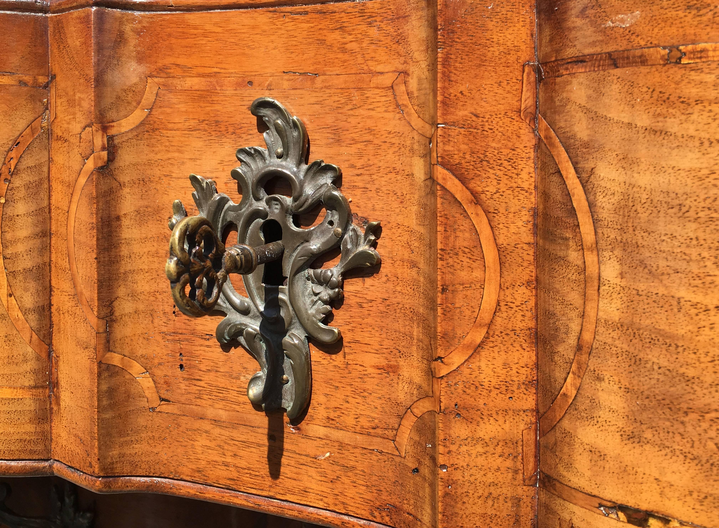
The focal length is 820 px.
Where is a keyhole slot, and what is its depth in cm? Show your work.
Position in the image: (276, 264)
Edge pixels: (271, 220), (274, 285)
Apparent size = √((274 - 271)² + (285 - 220)²) = 65 px
Physical size ≈ 2.5 cm
Distance from the camera = focal length × physical size / apparent size = 820 × 2.5 / 65 = 31.5 cm
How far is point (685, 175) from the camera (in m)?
0.240
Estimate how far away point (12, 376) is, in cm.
33.6
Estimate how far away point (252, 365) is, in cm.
31.5
